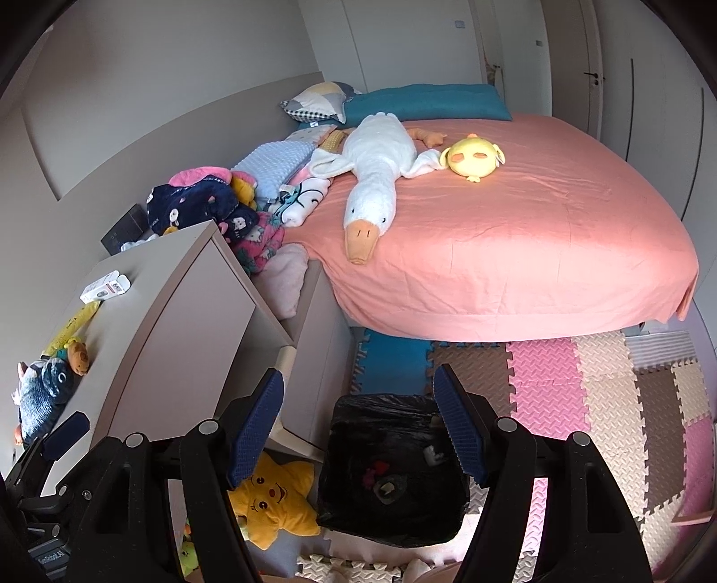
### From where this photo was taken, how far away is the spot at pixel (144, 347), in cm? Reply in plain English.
Around 23.3 cm.

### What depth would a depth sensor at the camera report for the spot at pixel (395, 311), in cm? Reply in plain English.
83.5 cm, roughly.

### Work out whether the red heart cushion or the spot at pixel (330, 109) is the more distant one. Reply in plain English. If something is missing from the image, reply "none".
none

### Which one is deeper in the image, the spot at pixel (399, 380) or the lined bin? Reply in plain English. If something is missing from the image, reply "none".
It would be the spot at pixel (399, 380).

